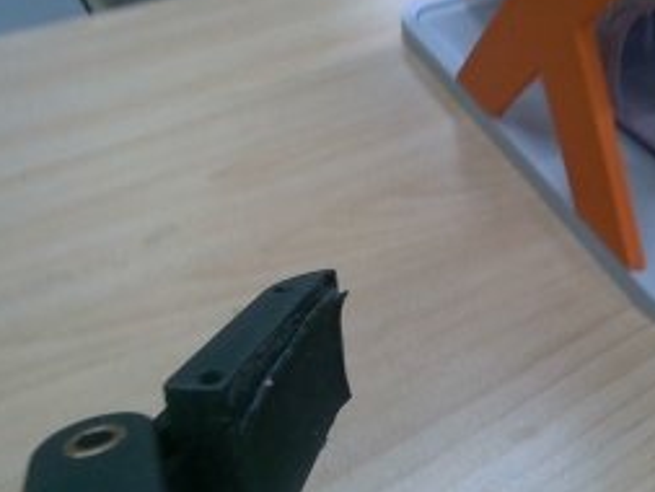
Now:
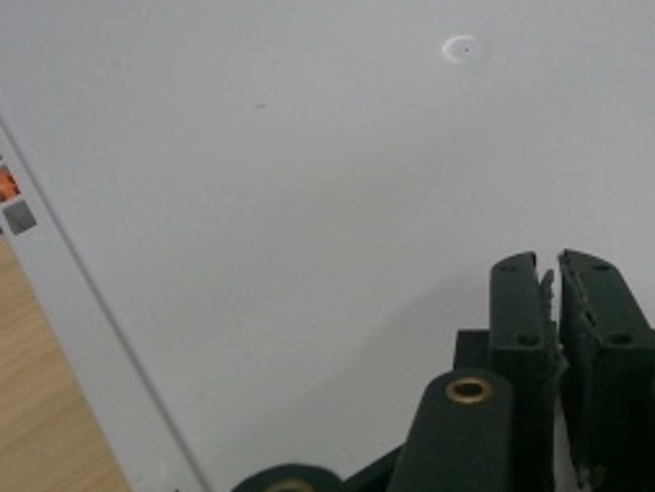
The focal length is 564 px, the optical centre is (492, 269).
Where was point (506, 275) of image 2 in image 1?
on the gripper
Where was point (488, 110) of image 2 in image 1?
out of view
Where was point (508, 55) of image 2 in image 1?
out of view
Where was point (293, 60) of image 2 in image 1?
out of view
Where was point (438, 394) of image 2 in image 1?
on the gripper
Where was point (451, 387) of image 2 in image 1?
on the gripper
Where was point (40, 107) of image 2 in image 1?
out of view
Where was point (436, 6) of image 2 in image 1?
out of view
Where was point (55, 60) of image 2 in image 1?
out of view
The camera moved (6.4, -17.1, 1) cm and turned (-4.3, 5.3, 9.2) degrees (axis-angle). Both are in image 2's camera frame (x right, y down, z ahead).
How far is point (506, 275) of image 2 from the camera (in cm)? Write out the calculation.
In image 1: it moves with the camera, so can't triangulate
Estimated depth ≈ 9.3 cm
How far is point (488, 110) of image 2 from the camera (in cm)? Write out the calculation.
In image 1: out of view, so can't triangulate
Estimated depth ≈ 15.0 cm
